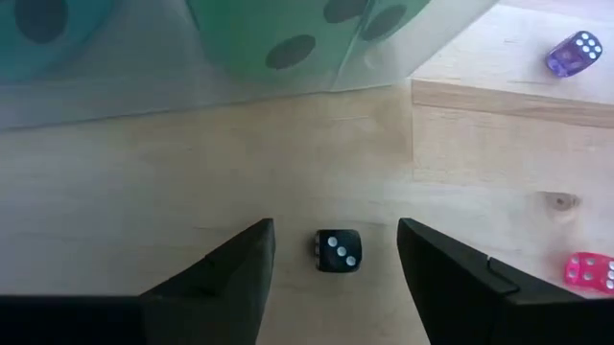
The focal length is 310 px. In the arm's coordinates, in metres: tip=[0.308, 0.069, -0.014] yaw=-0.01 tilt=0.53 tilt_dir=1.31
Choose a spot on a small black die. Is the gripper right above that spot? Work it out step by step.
Small black die: at (338, 251)
Going straight down, the gripper lands at: (338, 229)
Gap right in the picture ≈ -0.001 m
Gap up in the picture ≈ -0.007 m
Picture right, in the arm's axes = (cos(yaw), sin(yaw)) = (cos(-0.01), sin(-0.01)) = (1.000, -0.010)
Picture up, in the arm's axes = (-sin(yaw), cos(yaw)) = (0.010, 1.000)
Move = gap right * picture right + gap up * picture up = -0.001 * (1.000, -0.010) + (-0.007) * (0.010, 1.000) = (-0.001, -0.007) m
Target = tip + move = (0.308, 0.069) + (-0.001, -0.007) = (0.307, 0.062) m
Length of the move = sqrt((-0.001)^2 + (-0.007)^2) = 0.007 m
Lined up (within 0.02 m)? 0.007 < 0.02, so yes
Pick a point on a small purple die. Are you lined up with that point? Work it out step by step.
Small purple die: at (575, 52)
Going straight down, the gripper lands at: (338, 229)
Gap right in the picture ≈ 0.104 m
Gap up in the picture ≈ 0.075 m
Picture right, in the arm's axes = (cos(yaw), sin(yaw)) = (cos(-0.01), sin(-0.01)) = (1.000, -0.010)
Picture up, in the arm's axes = (-sin(yaw), cos(yaw)) = (0.010, 1.000)
Move = gap right * picture right + gap up * picture up = 0.104 * (1.000, -0.010) + 0.075 * (0.010, 1.000) = (0.105, 0.074) m
Target = tip + move = (0.308, 0.069) + (0.105, 0.074) = (0.413, 0.143) m
Length of the move = sqrt(0.105^2 + 0.074^2) = 0.128 m
Lined up (within 0.02 m)? 0.128 >= 0.02, so no
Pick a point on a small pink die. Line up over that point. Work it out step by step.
Small pink die: at (590, 271)
Going straight down, the gripper lands at: (338, 229)
Gap right in the picture ≈ 0.098 m
Gap up in the picture ≈ -0.016 m
Picture right, in the arm's axes = (cos(yaw), sin(yaw)) = (cos(-0.01), sin(-0.01)) = (1.000, -0.010)
Picture up, in the arm's axes = (-sin(yaw), cos(yaw)) = (0.010, 1.000)
Move = gap right * picture right + gap up * picture up = 0.098 * (1.000, -0.010) + (-0.016) * (0.010, 1.000) = (0.098, -0.017) m
Target = tip + move = (0.308, 0.069) + (0.098, -0.017) = (0.406, 0.052) m
Length of the move = sqrt(0.098^2 + (-0.017)^2) = 0.099 m
Lined up to begin with (within 0.02 m)? 0.099 >= 0.02, so no
